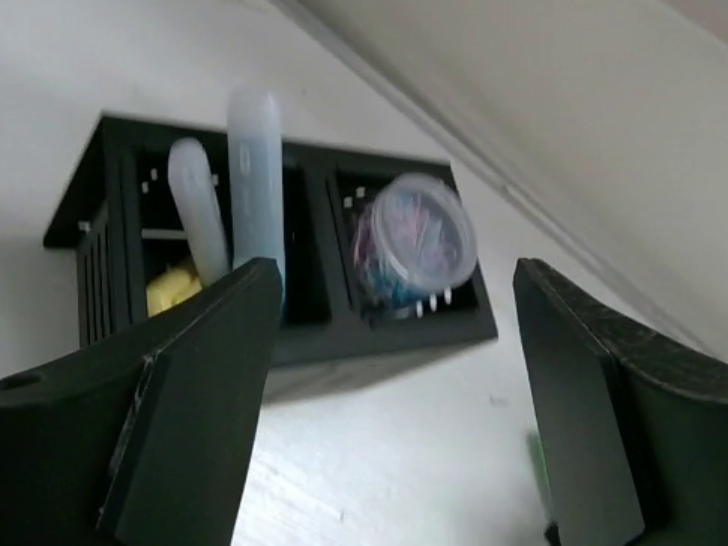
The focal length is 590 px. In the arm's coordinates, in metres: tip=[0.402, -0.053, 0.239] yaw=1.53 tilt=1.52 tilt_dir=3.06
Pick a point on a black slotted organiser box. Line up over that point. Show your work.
Black slotted organiser box: pixel (116, 215)
Where the gripper would land: (128, 442)
Offset right in the picture: about -0.055 m
Offset up in the picture: about 0.047 m
Picture right, in the arm's axes = (cos(yaw), sin(yaw)) = (cos(1.53), sin(1.53)) = (0.041, 0.999)
Picture up, in the arm's axes = (-sin(yaw), cos(yaw)) = (-0.999, 0.041)
Move = offset right * picture right + offset up * picture up = -0.055 * (0.041, 0.999) + 0.047 * (-0.999, 0.041) = (-0.049, -0.053) m
Goal = tip + move = (0.402, -0.053) + (-0.049, -0.053) = (0.353, -0.106) m
Distance to move = sqrt((-0.049)^2 + (-0.053)^2) = 0.072 m
Lined up already (within 0.02 m)? 0.072 >= 0.02, so no
